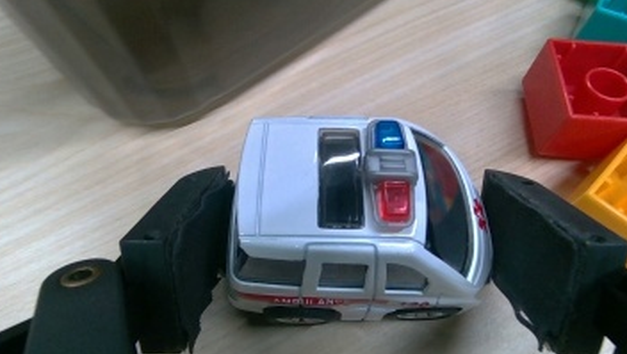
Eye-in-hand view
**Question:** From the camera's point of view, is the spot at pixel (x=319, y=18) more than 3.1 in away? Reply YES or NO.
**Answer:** YES

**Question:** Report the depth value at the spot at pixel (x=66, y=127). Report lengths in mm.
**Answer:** 134 mm

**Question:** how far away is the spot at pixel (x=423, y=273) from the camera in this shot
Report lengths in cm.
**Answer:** 7 cm

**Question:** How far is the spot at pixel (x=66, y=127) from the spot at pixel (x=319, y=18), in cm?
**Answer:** 10 cm

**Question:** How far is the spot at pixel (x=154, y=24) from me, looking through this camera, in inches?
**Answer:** 4 in

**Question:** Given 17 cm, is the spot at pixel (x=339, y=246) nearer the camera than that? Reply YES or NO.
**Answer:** YES

